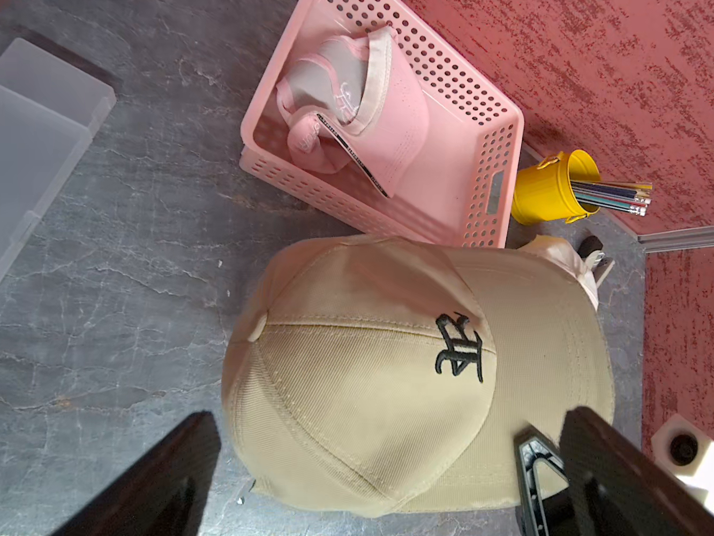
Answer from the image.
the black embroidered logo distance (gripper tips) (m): 0.103
